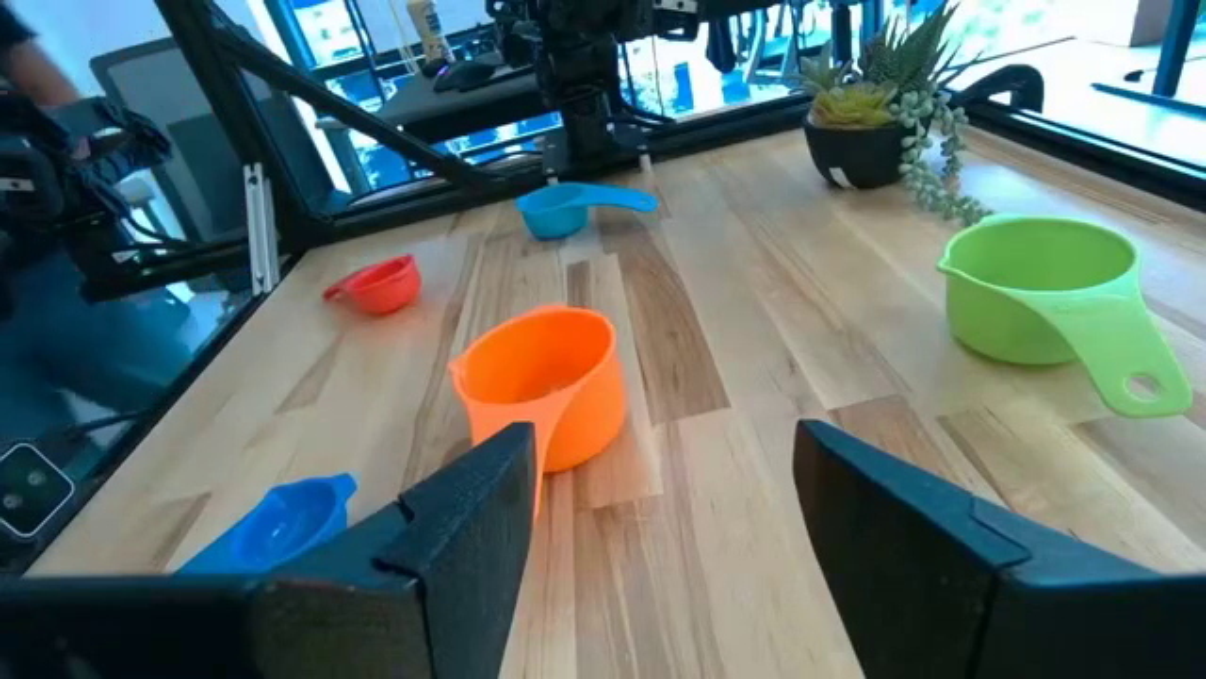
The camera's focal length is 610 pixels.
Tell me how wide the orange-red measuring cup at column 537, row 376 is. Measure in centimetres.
Approximately 7.5cm.
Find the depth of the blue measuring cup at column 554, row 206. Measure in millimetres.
Somewhere near 596mm.
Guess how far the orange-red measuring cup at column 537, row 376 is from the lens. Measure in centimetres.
That's 34.3cm.
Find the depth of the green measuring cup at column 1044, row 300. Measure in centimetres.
The depth is 26.5cm.
